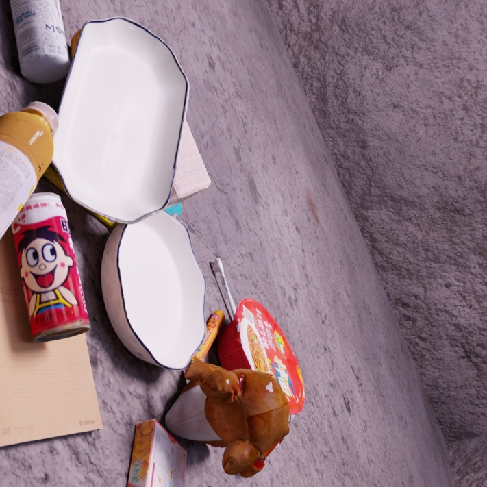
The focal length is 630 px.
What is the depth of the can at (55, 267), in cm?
59.2
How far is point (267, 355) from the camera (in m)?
0.95
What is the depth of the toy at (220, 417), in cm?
75.1
